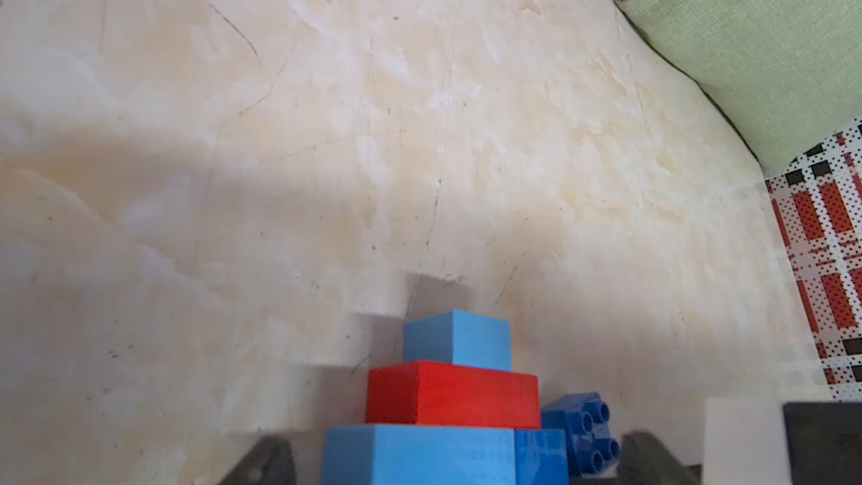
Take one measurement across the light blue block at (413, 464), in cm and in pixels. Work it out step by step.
Actual size ≈ 7.0 cm
Endpoints: (323, 461), (516, 469)
Size in the image = √((516 − 323)² + (469 − 461)²) = 193 px
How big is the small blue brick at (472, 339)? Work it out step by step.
Actual size ≈ 4.4 cm
Endpoints: (403, 333), (510, 343)
Size in the image = √((510 − 403)² + (343 − 333)²) = 107 px
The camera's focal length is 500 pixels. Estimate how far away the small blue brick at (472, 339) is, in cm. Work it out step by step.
Distance = focal length × actual size ÷ size in the image = 500 × 4.4 ÷ 107 = 20.6 cm
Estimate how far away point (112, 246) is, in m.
0.146
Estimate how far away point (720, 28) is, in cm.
48.3
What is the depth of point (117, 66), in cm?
16.3
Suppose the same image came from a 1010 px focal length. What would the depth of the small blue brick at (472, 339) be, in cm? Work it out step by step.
Distance = focal length × actual size ÷ size in the image = 1010 × 4.4 ÷ 107 = 41.5 cm
